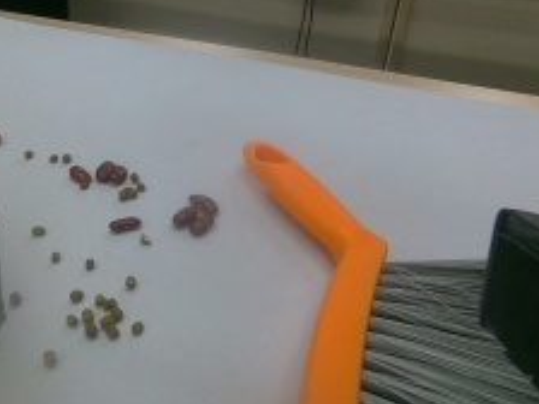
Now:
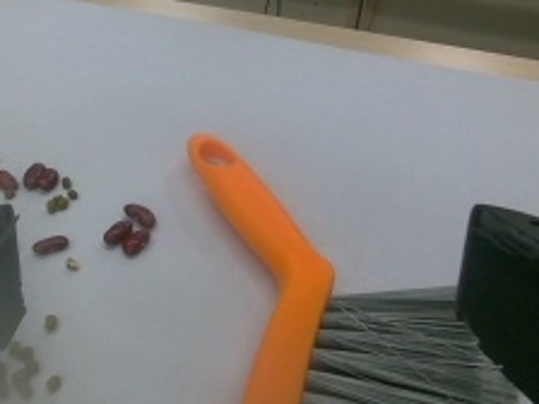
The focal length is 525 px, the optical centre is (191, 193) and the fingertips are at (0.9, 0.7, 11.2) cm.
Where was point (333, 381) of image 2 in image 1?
[392, 328]
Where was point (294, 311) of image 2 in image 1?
[354, 271]
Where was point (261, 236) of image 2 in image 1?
[317, 218]
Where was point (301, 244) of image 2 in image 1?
[354, 225]
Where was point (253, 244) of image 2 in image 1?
[310, 225]
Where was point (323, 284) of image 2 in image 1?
[377, 255]
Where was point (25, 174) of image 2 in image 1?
[97, 169]
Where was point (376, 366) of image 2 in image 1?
[435, 318]
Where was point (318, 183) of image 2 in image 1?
[364, 184]
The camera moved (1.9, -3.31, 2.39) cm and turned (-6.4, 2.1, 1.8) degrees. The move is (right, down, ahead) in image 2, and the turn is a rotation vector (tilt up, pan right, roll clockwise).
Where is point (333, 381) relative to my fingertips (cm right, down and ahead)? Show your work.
Match in image 1: (392, 328)
Lens distortion: small
Corrected for the turn = (392, 328) rotated by (6.4, -2.1, -1.8) degrees = (369, 260)
Shift in y = 260 - 381 = -121 px
Pixels from centre = 260 - 193 = 67 px
Depth = (focal length * move down - pixels from centre * move ahead) / shift = (525 * (-3.31) - 67 * 2.39) / (-121) = (-1737.75 - 160.13) / (-121) = -1897.88 / (-121) = 15.7 cm
Right of the camera = (x - centre x) * depth / focal length = (333 - 191) * 15.7 / 525 = 4.2 cm
Down from the camera = (y - centre y) * depth / focal length = (381 - 193) * 15.7 / 525 = 5.6 cm
From the fingertips = (right, down, depth) - fingertips = (4.2, 5.6, 15.7) - (0.9, 0.7, 11.2) = (3.3, 4.9, 4.5) cm
Between the fingers? no
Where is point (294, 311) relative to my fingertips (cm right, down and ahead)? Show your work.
Match in image 1: (354, 271)
Lens distortion: small
Corrected for the turn = (354, 271) rotated by (6.4, -2.1, -1.8) degrees = (333, 207)
Shift in y = 207 - 311 = -104 px
Pixels from centre = 207 - 193 = 14 px
Depth = (focal length * move down - pixels from centre * move ahead) / shift = (525 * (-3.31) - 14 * 2.39) / (-104) = (-1737.75 - 33.46) / (-104) = -1771.21 / (-104) = 17.0 cm
Right of the camera = (x - centre x) * depth / focal length = (294 - 191) * 17.0 / 525 = 3.3 cm
Down from the camera = (y - centre y) * depth / focal length = (311 - 193) * 17.0 / 525 = 3.8 cm
From the fingertips = (right, down, depth) - fingertips = (3.3, 3.8, 17.0) - (0.9, 0.7, 11.2) = (2.4, 3.1, 5.8) cm
Between the fingers? no
